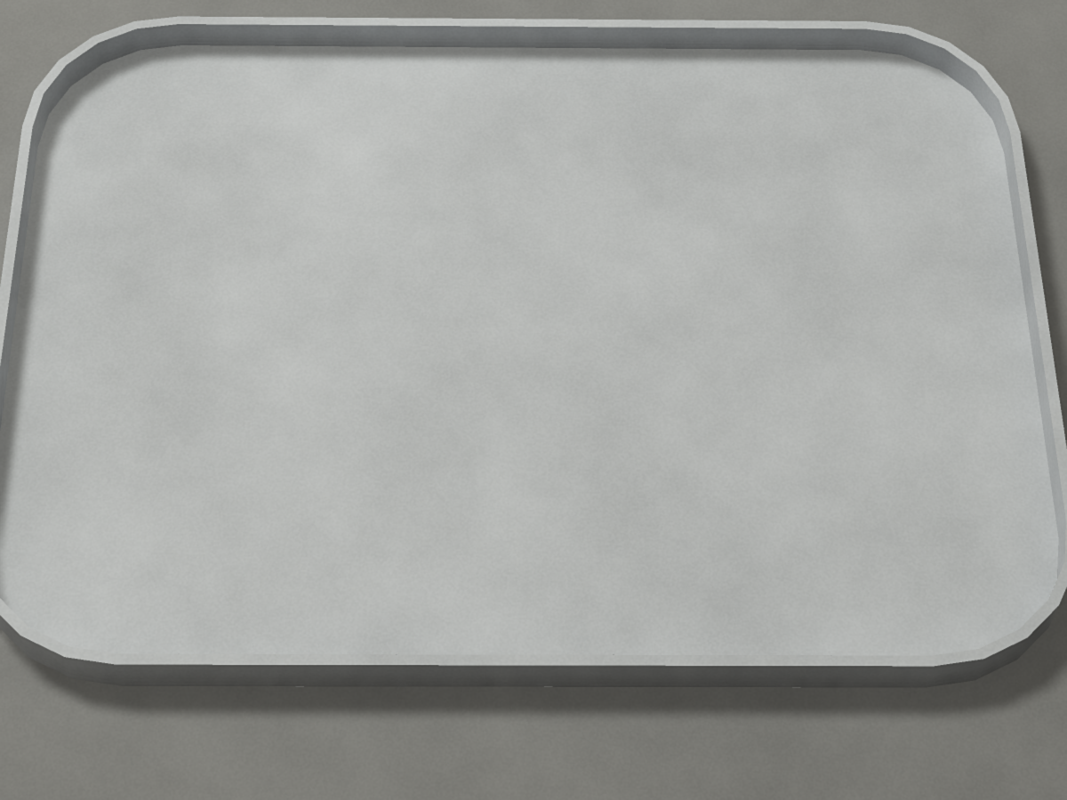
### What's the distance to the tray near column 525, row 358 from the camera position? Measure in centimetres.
65.2

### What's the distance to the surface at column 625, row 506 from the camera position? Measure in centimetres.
62.8

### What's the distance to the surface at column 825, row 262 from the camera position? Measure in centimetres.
67.1

